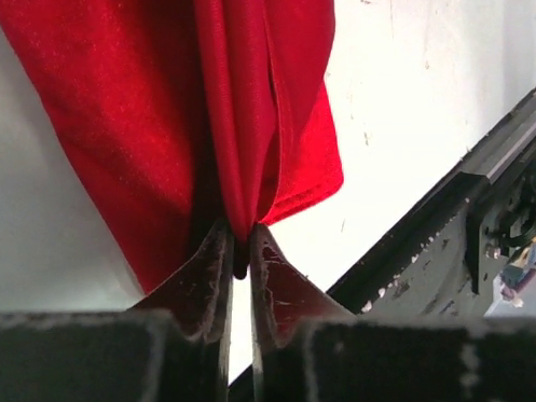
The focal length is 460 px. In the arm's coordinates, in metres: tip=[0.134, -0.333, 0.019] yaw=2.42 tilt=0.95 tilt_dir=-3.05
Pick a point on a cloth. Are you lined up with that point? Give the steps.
Cloth: pixel (162, 14)
Going straight down, the gripper lands at: (220, 224)
Error right in the image ≈ -0.022 m
Error up in the image ≈ 0.066 m
Image right, in the arm's axes = (cos(yaw), sin(yaw)) = (cos(2.42), sin(2.42)) = (-0.751, 0.661)
Image up, in the arm's axes = (-sin(yaw), cos(yaw)) = (-0.661, -0.751)
Move = error right · image right + error up · image up = -0.022 · (-0.751, 0.661) + 0.066 · (-0.661, -0.751) = (-0.027, -0.064) m
Goal = tip + move = (0.134, -0.333) + (-0.027, -0.064) = (0.107, -0.397) m
Length of the move = √((-0.027)² + (-0.064)²) = 0.069 m
Lined up (within 0.02 m)? 0.069 ≥ 0.02, so no
